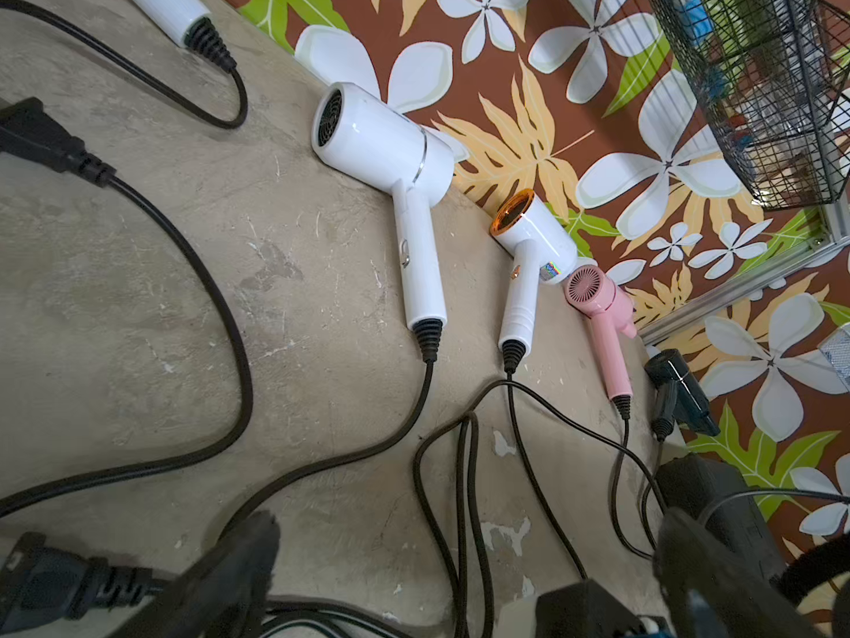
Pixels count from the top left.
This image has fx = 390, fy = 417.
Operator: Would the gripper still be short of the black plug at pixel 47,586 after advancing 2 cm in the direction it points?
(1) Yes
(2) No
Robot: 2
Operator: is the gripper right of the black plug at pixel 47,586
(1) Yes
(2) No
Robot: 1
